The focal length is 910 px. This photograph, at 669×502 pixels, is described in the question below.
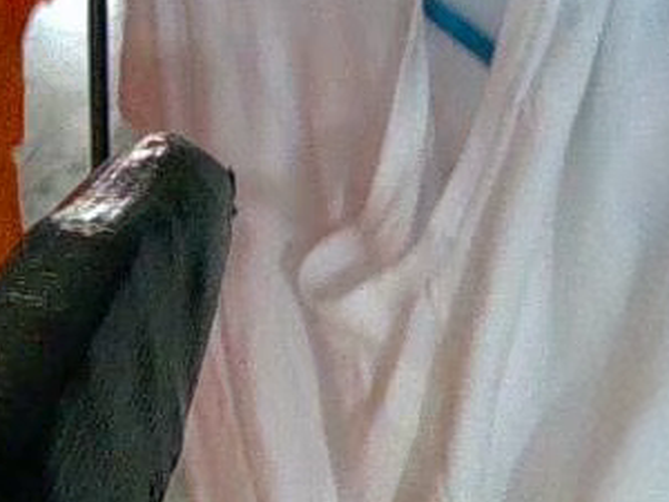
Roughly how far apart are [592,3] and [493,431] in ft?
0.577

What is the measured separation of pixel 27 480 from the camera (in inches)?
2.49

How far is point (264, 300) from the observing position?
46.5 centimetres

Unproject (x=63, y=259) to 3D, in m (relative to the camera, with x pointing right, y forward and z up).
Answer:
(-0.021, 0.074, -0.001)

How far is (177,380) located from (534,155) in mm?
207

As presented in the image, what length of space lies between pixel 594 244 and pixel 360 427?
19.2 centimetres

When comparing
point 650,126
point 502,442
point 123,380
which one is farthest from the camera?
point 502,442

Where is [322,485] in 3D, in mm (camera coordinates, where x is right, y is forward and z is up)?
(-5, 510, -126)

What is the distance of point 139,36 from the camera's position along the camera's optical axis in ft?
1.434

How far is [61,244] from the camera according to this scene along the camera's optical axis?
7.6cm

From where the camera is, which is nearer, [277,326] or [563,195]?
[563,195]

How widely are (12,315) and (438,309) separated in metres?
0.284

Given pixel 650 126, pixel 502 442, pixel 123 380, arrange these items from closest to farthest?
pixel 123 380
pixel 650 126
pixel 502 442

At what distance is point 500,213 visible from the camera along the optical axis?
0.980 feet

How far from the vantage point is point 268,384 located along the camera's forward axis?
0.495 metres

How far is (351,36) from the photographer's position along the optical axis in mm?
336

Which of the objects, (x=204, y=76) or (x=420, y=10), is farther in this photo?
(x=204, y=76)

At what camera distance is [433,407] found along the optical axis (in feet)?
1.229

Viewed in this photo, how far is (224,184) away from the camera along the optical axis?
0.331 ft

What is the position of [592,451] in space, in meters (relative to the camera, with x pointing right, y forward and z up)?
(0.092, 0.320, -0.071)

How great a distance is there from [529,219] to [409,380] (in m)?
0.116

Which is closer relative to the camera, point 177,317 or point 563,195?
point 177,317
